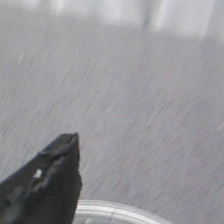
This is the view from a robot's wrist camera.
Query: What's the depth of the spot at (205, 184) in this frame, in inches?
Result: 14.2 inches
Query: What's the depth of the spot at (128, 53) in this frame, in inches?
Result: 22.0 inches
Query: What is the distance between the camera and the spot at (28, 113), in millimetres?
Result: 433 millimetres
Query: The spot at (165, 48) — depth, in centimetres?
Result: 58.0 centimetres
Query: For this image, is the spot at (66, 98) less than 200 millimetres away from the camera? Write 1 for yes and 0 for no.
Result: 0
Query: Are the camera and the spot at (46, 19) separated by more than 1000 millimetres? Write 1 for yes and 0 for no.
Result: 0
